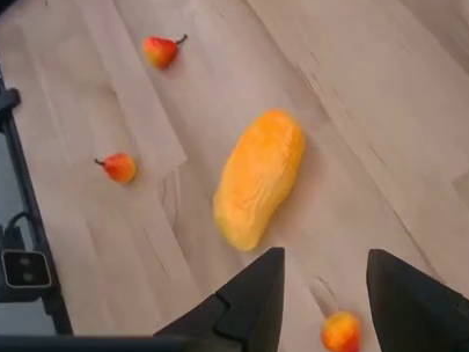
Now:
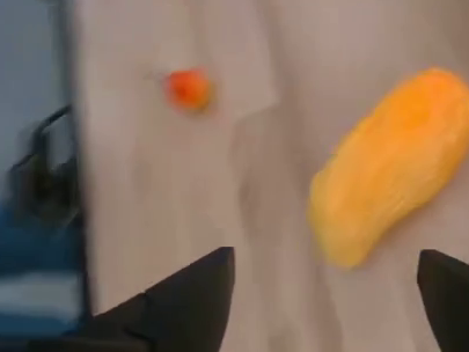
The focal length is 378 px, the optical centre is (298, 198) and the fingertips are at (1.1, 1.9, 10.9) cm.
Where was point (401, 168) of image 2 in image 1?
[261, 173]
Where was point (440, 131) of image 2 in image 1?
[278, 145]
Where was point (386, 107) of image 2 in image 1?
[243, 140]
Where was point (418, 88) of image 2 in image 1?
[259, 125]
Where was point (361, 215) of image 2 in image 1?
[246, 210]
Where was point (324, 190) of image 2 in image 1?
[221, 203]
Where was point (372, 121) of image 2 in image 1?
[237, 150]
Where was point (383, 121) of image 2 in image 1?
[243, 148]
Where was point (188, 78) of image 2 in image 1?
[117, 158]
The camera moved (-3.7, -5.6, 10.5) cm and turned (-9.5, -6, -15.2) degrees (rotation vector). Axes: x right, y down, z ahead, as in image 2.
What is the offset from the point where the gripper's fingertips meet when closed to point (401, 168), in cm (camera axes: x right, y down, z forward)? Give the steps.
In image 1: (261, 173)
Lens distortion: small
With the camera's turn undone = (261, 173) rotated by (9.5, 6, 15.2) degrees = (316, 106)
Parallax in x = 316 - 401 = -85 px
Pixels from centre = 316 - 298 = 18 px
Depth = (focal length * move right - pixels from centre * move ahead) / parallax = (378 * (-3.7) - 18 * 10.5) / (-85) = (-1398.6 - 189) / (-85) = -1587.6 / (-85) = 18.7 cm
Right of the camera = (x - centre x) * depth / focal length = (401 - 298) * 18.7 / 378 = 5.1 cm
Down from the camera = (y - centre y) * depth / focal length = (168 - 198) * 18.7 / 378 = -1.5 cm
Offset = (right, down, depth) - fingertips = (5.1, -1.5, 18.7) - (1.1, 1.9, 10.9) = (4.0, -3.4, 7.8) cm
Would the fingertips close on that exact spot? no
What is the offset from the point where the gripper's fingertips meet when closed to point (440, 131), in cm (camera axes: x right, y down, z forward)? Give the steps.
In image 1: (278, 145)
Lens distortion: small
With the camera's turn undone = (278, 145) rotated by (9.5, 6, 15.2) degrees = (341, 81)
Parallax in x = 341 - 440 = -99 px
Pixels from centre = 341 - 298 = 43 px
Depth = (focal length * move right - pixels from centre * move ahead) / parallax = (378 * (-3.7) - 43 * 10.5) / (-99) = (-1398.6 - 451.5) / (-99) = -1850.1 / (-99) = 18.7 cm
Right of the camera = (x - centre x) * depth / focal length = (440 - 298) * 18.7 / 378 = 7.0 cm
Down from the camera = (y - centre y) * depth / focal length = (131 - 198) * 18.7 / 378 = -3.3 cm
Offset = (right, down, depth) - fingertips = (7.0, -3.3, 18.7) - (1.1, 1.9, 10.9) = (5.9, -5.2, 7.8) cm
Would the fingertips close on that exact spot? no
